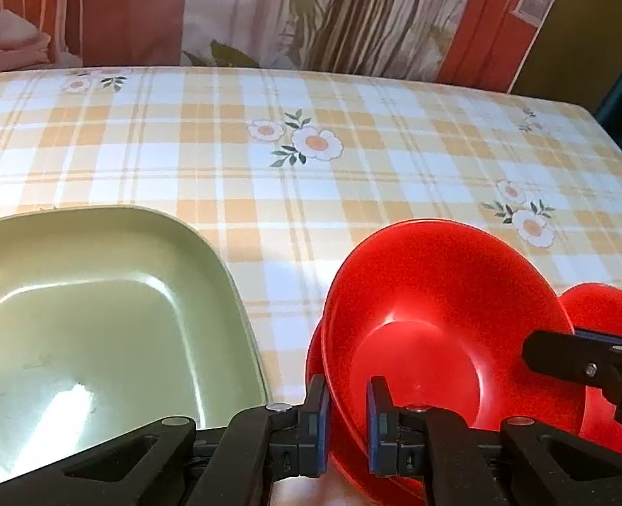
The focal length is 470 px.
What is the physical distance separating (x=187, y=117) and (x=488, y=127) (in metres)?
0.280

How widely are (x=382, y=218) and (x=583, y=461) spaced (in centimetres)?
25.1

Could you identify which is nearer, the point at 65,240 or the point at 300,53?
the point at 65,240

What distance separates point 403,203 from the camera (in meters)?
0.328

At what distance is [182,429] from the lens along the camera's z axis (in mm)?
90

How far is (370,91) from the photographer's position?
0.423 meters

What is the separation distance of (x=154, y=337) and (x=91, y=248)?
0.175 ft

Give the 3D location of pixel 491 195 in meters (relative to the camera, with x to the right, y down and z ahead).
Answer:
(0.144, -0.047, 0.356)

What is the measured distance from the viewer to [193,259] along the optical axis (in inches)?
8.55

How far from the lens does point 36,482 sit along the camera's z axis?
62mm

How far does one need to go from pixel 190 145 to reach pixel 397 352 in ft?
0.689

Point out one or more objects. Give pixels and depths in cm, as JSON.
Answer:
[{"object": "square green plate", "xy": [72, 340], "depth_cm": 19.6}]

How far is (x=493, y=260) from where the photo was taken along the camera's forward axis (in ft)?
0.655

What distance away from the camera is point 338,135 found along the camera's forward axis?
0.362m

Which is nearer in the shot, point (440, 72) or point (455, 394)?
point (455, 394)

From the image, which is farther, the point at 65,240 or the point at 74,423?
the point at 65,240

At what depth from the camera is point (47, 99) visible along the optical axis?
1.081 ft

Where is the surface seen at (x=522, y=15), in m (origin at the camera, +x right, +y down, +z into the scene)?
(0.238, -0.279, 0.455)
